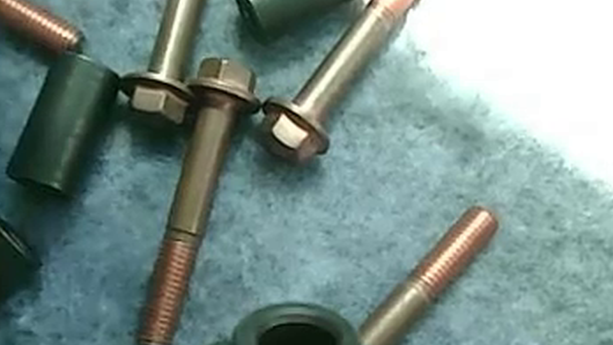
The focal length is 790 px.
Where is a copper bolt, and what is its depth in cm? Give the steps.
Position in the image: (222, 87)
Endpoints: (174, 334), (230, 62)
Size in pixels = √((230 − 174)² + (334 − 62)²) = 278 px
Actual size ≈ 6.9 cm
Distance from the camera = focal length × actual size ÷ size in pixels = 790 × 6.9 ÷ 278 = 19.6 cm
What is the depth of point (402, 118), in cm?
21.5
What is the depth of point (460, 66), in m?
0.22
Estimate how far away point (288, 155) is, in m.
0.20
